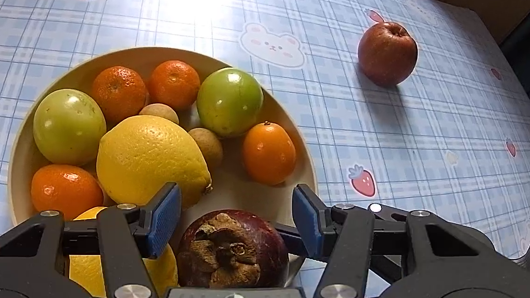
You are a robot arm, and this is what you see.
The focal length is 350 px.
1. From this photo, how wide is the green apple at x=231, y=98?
approx. 3.8 cm
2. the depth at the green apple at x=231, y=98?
approx. 20.2 cm
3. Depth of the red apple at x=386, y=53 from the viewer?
approx. 28.5 cm
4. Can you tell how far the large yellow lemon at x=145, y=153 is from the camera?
approx. 16.0 cm
